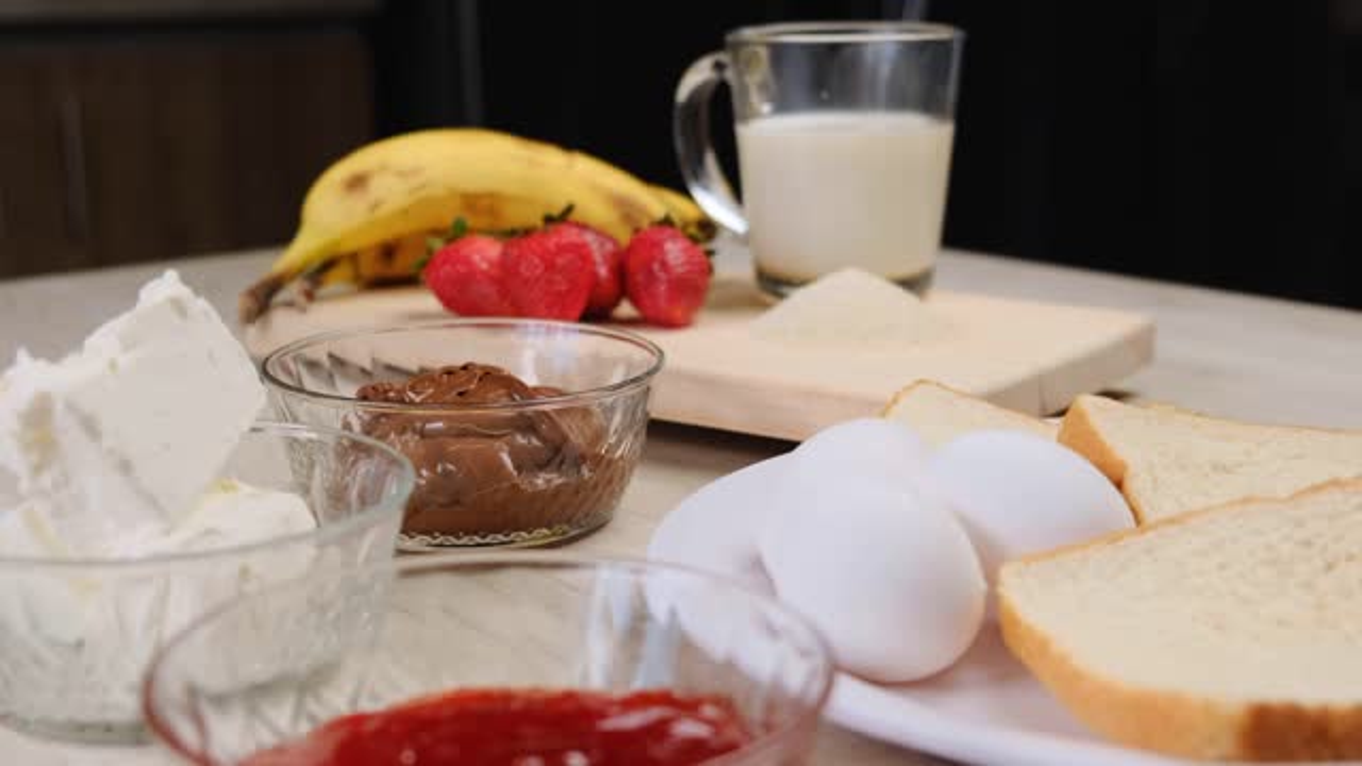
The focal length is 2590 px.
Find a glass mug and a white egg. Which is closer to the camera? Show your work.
Glass mug: pixel (828, 145), depth ≈ 94.8 cm
White egg: pixel (875, 569), depth ≈ 58.6 cm
Depths: 58.6 < 94.8
Closer to the camera: white egg
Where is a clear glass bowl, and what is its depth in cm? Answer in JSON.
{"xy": [486, 443], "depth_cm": 68.3}
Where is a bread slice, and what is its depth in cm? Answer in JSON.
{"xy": [956, 413], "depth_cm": 72.6}
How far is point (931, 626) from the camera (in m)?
0.583
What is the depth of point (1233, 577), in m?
0.599
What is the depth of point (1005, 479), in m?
0.619
